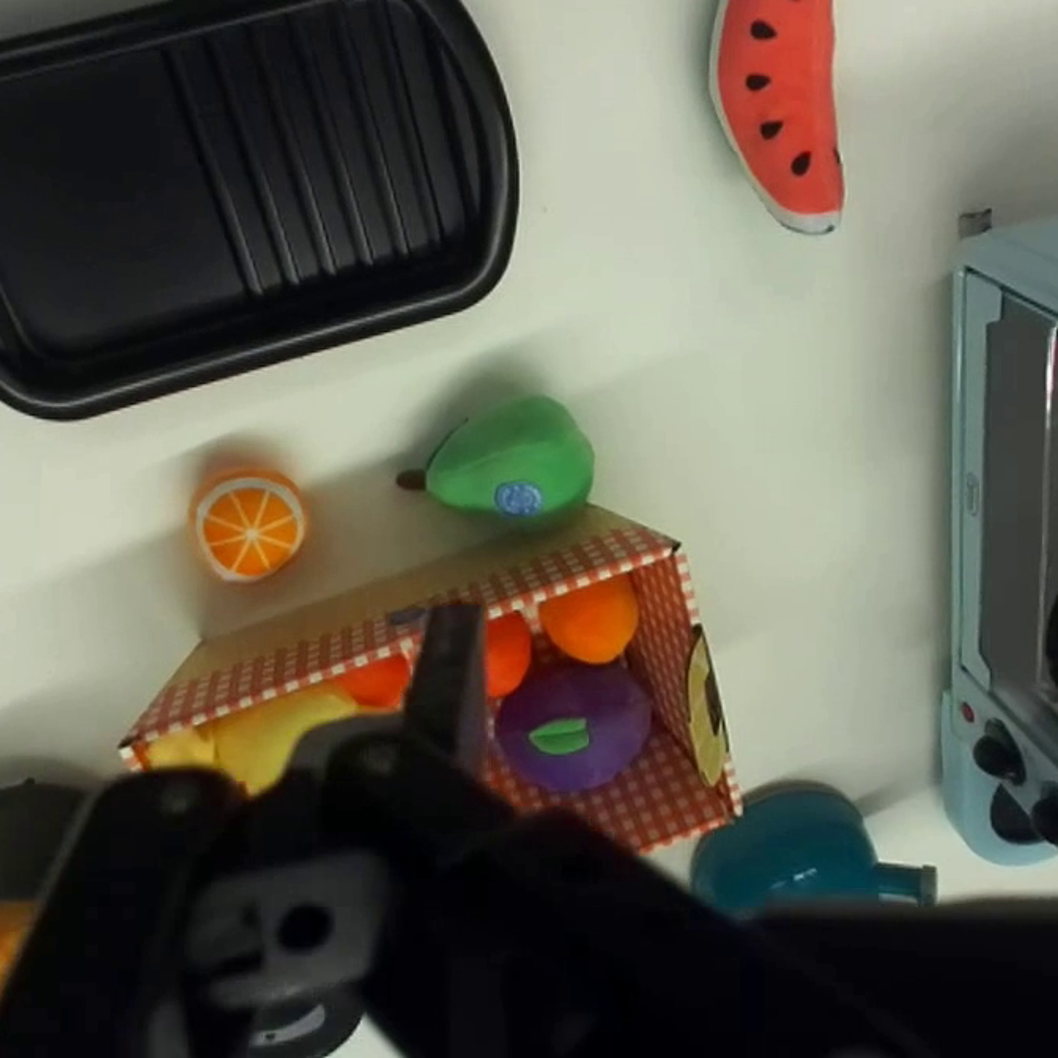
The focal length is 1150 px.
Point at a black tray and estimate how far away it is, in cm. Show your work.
Position in the image: (46, 214)
Edge pixels: (154, 4), (243, 372)
Apparent size = sqrt((243 - 154)^2 + (372 - 4)^2) = 379 px
Real size ≈ 15.3 cm
Distance = focal length * real size / apparent size = 1150 * 15.3 / 379 = 46.4 cm
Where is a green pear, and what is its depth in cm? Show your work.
Position in the image: (510, 460)
Edge pixels: (426, 493), (588, 439)
Apparent size = sqrt((588 - 426)^2 + (493 - 439)^2) = 171 px
Real size ≈ 8.3 cm
Distance = focal length * real size / apparent size = 1150 * 8.3 / 171 = 55.8 cm
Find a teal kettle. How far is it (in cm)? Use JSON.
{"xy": [792, 852], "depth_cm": 73.6}
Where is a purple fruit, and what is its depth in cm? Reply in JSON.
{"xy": [575, 728], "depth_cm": 60.5}
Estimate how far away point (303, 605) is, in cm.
60.5
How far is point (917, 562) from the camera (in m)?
0.710
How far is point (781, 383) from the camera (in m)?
0.626
